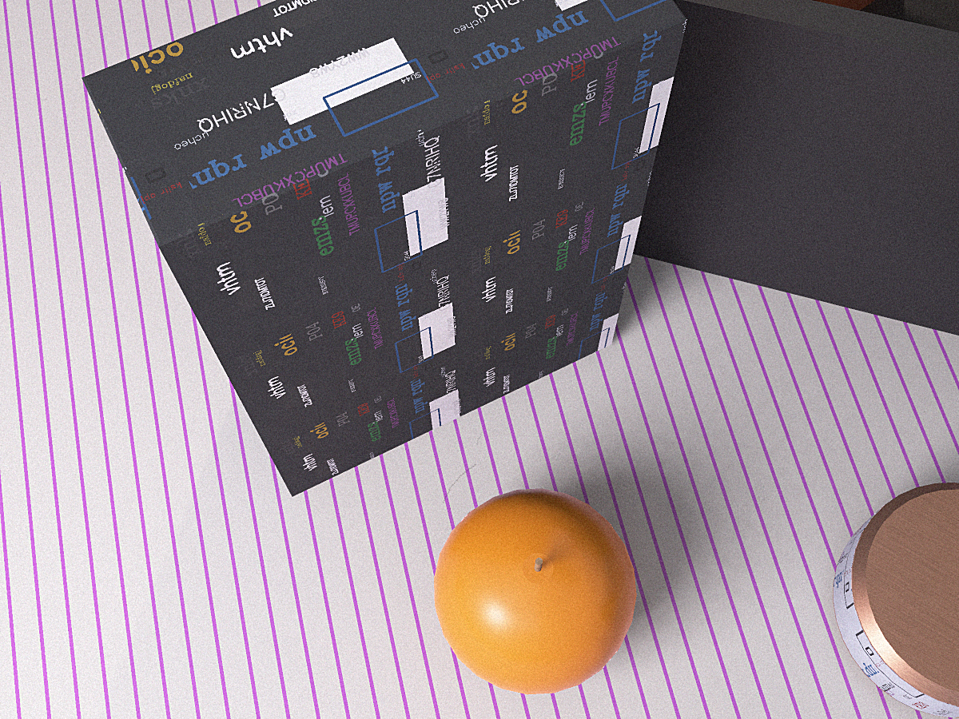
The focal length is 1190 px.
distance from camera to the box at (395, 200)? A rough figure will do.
The depth is 13 in.
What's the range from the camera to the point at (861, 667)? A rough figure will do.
Depth: 18 in.
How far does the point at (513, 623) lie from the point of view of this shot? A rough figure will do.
Looks like 16 in.
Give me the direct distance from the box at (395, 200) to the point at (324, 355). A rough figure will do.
Straight line: 3 in.
